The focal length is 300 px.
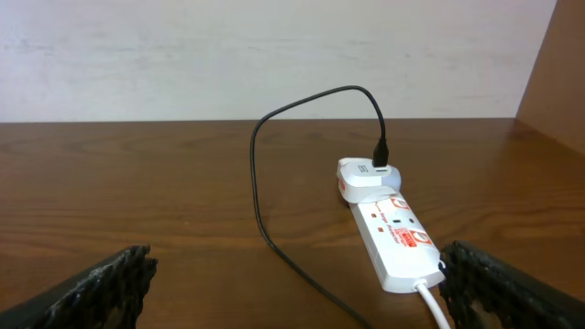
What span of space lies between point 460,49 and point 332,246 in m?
0.497

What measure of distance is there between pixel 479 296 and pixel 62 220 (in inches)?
16.66

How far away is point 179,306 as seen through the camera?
0.259 metres

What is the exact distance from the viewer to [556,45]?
565 millimetres

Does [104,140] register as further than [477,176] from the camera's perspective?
Yes

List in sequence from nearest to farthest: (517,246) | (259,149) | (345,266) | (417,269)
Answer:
(417,269) → (345,266) → (517,246) → (259,149)

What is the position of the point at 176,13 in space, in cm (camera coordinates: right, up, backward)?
(-20.0, 26.1, -50.7)

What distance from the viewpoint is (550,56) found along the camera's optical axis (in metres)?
0.577

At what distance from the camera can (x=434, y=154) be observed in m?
0.494

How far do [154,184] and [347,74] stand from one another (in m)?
0.404

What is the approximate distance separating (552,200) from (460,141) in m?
0.172

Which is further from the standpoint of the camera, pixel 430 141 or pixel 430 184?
pixel 430 141

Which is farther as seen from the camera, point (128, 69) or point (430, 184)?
point (128, 69)

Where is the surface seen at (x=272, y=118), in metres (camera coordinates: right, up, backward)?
(-0.041, 0.095, -0.616)

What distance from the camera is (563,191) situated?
408 millimetres

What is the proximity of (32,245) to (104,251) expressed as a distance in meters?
0.083

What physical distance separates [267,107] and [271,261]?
0.375 metres

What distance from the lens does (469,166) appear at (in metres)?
0.464

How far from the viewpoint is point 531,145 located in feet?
1.732

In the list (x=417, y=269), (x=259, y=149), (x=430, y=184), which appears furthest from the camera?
(x=259, y=149)

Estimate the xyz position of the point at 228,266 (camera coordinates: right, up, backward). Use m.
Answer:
(-0.064, -0.102, -0.297)

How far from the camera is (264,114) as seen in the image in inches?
24.25

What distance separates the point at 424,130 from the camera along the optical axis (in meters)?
0.576
